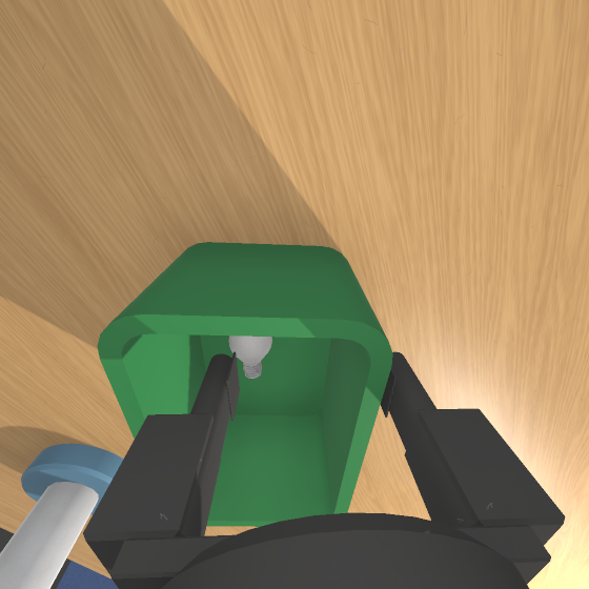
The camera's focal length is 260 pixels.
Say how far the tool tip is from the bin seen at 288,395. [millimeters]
98 mm.
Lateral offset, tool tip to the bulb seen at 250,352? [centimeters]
Left: 3.0 cm.
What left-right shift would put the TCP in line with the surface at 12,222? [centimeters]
Left: 15.5 cm.
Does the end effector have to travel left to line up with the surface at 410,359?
No.
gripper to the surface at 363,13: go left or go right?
Right.
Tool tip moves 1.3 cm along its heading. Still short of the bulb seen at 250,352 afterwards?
Yes.
